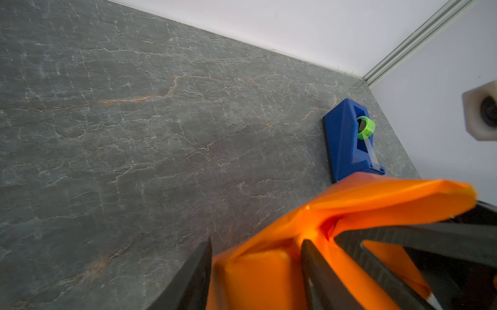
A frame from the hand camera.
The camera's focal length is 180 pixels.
1. sideways offset the green roll vs gripper
Reply in plain English.
The TCP must translate sideways to align with the green roll, by 21.2 centimetres to the right.
2. how far do the fingers have to go forward to get to the green roll
Reply in plain English.
Looking down the gripper's axis, the fingertips are behind the green roll by 24.2 centimetres.
